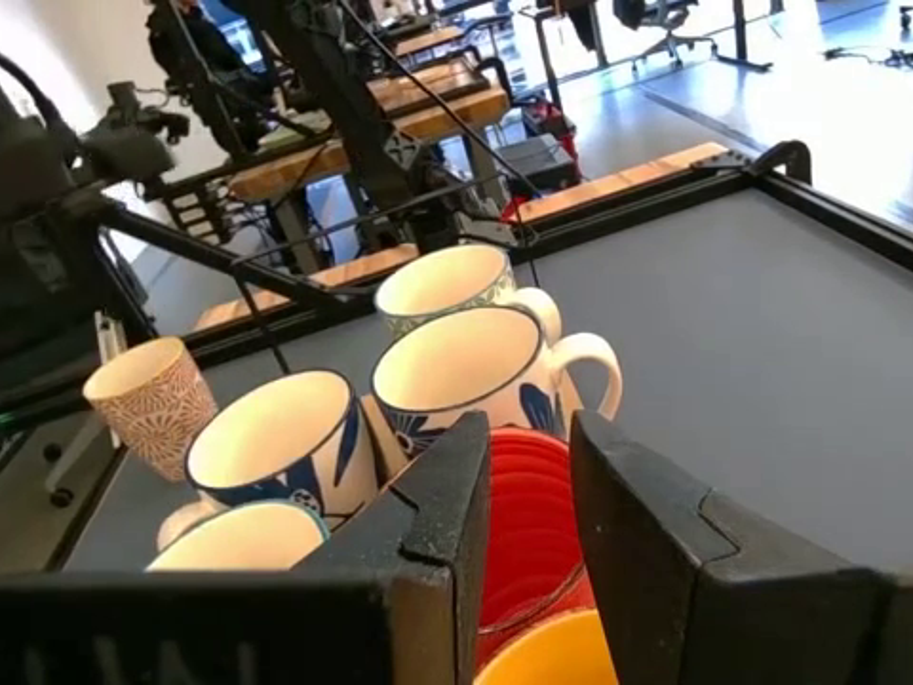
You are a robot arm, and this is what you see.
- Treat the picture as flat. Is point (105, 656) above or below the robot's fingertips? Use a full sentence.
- In the picture, point (105, 656) is below the robot's fingertips.
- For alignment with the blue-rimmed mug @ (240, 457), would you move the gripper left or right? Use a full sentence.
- Relative to my fingers, the blue-rimmed mug @ (240, 457) is on my left.
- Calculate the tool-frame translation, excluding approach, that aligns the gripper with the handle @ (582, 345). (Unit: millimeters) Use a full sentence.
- The alignment correction needed for the handle @ (582, 345) in gripper coordinates is 35 mm right and 50 mm down.
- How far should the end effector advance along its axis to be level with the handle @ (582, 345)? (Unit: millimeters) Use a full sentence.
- The handle @ (582, 345) lies ahead of the gripper tips, along the gripper axis, by 180 mm.
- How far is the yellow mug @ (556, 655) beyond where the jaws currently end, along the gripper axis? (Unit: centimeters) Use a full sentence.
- In the gripper's forward direction, the gap from the tips to the yellow mug @ (556, 655) measures 3.7 cm.
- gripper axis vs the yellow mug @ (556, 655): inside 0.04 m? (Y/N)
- N.
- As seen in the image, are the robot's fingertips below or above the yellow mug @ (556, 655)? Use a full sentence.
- The robot's fingertips appear above the yellow mug @ (556, 655) in the image.
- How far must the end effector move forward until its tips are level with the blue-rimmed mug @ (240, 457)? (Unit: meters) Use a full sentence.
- Looking down the gripper's axis, the fingertips are behind the blue-rimmed mug @ (240, 457) by 0.159 m.
